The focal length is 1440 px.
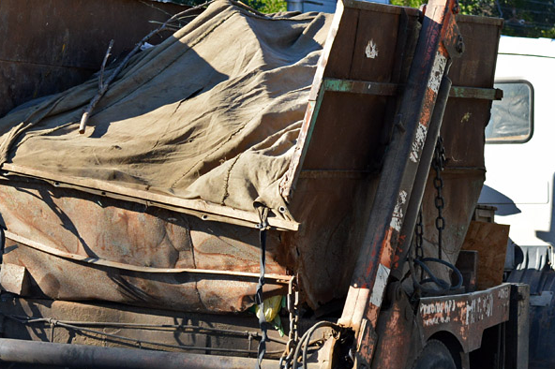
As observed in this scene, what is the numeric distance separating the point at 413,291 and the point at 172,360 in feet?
3.68

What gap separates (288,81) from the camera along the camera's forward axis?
22.6ft

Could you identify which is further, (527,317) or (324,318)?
(527,317)

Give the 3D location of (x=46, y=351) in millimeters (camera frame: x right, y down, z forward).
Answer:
(-1021, 740, 6371)

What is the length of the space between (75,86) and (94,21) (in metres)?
0.42

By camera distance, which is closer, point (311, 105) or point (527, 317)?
point (311, 105)

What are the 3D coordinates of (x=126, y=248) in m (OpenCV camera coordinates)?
(-0.68, 0.29, 6.45)

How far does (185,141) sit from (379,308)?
121 centimetres

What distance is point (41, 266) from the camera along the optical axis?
669 cm

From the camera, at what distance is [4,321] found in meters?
6.82

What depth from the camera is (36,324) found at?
675 centimetres

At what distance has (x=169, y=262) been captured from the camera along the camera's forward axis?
20.9ft

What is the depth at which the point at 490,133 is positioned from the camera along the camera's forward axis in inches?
376

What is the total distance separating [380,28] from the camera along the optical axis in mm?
6485

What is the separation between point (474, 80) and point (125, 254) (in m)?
2.14

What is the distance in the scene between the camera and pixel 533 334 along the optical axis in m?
8.30

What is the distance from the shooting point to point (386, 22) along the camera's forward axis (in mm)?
6543

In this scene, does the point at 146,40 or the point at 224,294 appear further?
the point at 146,40

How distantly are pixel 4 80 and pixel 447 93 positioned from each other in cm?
217

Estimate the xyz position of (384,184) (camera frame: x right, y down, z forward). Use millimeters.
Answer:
(478, 2, 6398)

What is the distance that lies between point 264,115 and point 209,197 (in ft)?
1.72
